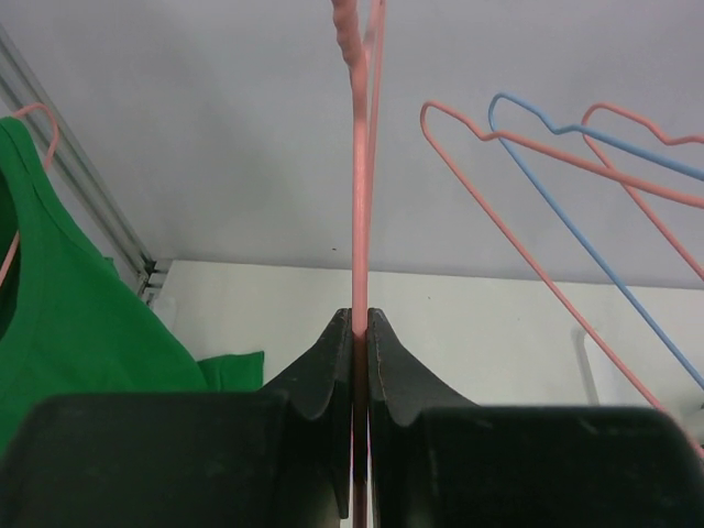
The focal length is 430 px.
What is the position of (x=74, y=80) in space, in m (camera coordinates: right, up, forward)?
(-0.329, 0.213, 0.493)

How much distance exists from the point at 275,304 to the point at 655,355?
1.892 ft

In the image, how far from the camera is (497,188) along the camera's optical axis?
56.9 cm

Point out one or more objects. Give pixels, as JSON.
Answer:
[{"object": "pink hanger", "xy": [359, 198]}]

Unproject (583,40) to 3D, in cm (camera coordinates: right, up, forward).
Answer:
(21.6, 21.5, 40.6)

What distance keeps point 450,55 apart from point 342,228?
300 mm

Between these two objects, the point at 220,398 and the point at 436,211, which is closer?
the point at 220,398

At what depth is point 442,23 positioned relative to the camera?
40.6 cm

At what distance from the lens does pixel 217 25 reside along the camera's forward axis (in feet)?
1.408

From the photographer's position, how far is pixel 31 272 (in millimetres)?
316

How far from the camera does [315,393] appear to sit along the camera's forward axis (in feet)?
0.258

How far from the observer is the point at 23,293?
1.010 ft

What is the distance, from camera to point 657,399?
0.585 m

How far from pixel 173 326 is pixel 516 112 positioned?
568 millimetres

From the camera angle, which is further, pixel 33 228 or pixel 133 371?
pixel 133 371

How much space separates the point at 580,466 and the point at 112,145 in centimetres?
65.8

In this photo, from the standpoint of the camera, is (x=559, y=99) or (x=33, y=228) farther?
(x=559, y=99)

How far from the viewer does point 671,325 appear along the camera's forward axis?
2.146ft
